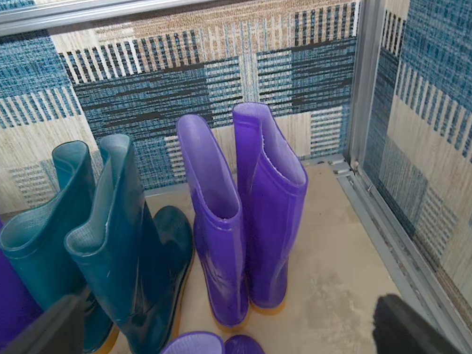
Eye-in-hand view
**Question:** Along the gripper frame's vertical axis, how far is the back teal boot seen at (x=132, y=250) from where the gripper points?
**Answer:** 17.1 centimeters down

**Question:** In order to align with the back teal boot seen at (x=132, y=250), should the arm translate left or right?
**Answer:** left

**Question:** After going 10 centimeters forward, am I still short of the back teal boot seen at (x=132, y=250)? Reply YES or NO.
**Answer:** YES

